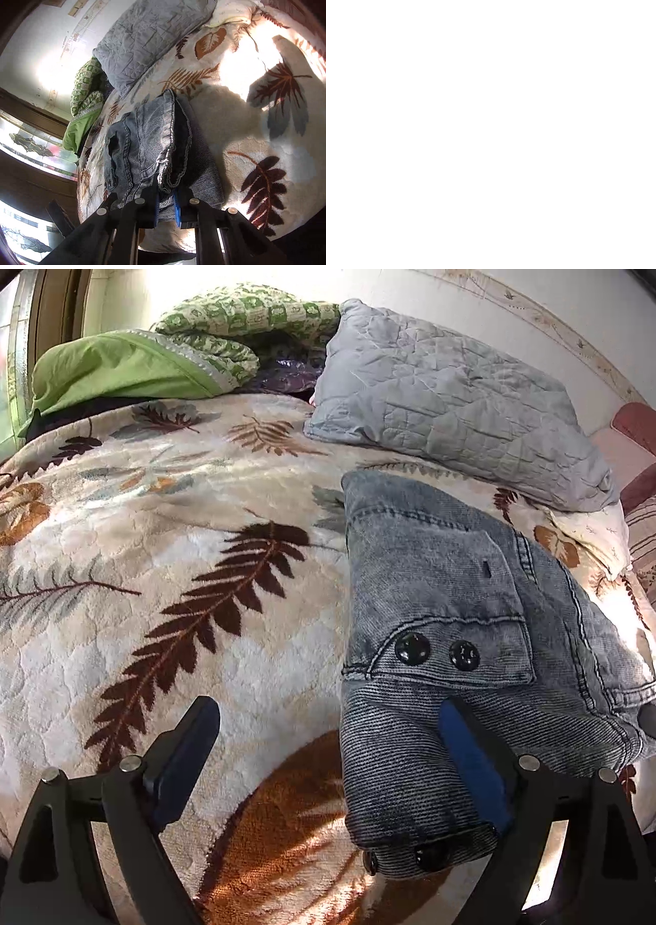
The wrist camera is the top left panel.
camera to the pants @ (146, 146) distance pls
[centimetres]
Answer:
16.7 centimetres
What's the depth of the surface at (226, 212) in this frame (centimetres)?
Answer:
6.6 centimetres
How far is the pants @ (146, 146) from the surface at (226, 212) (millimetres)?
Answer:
126 millimetres
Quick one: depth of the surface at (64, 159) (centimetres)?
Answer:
88.1 centimetres
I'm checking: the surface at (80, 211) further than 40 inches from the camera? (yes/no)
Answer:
No
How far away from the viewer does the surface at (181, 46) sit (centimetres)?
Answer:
33.6 centimetres
